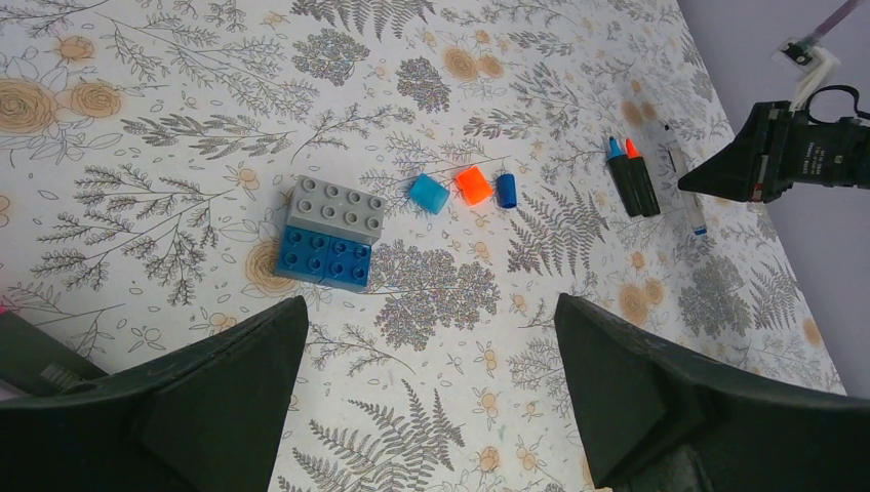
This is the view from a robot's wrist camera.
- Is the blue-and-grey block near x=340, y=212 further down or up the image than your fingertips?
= up
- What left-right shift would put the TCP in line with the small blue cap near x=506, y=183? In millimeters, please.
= right: 68
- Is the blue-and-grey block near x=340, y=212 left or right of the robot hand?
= left
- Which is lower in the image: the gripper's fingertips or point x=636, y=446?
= point x=636, y=446
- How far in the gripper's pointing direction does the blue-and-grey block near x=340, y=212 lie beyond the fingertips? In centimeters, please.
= 13.5
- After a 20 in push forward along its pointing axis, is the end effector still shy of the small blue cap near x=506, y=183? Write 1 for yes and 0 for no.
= 0
